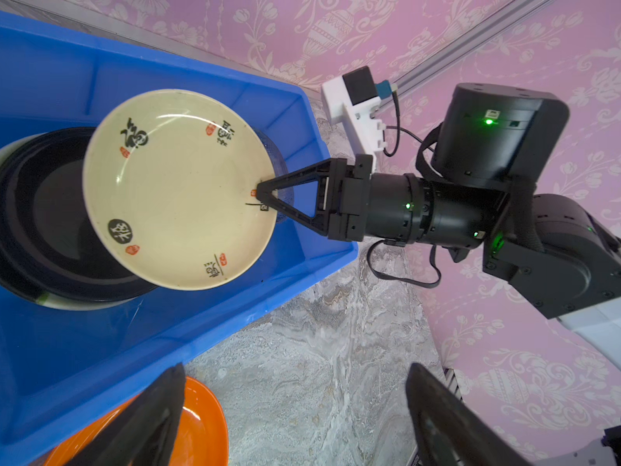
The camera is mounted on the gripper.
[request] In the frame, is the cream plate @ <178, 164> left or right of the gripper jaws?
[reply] left
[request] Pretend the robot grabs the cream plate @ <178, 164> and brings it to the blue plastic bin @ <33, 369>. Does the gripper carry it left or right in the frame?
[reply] left
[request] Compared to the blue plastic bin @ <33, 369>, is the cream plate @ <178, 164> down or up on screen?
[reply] up
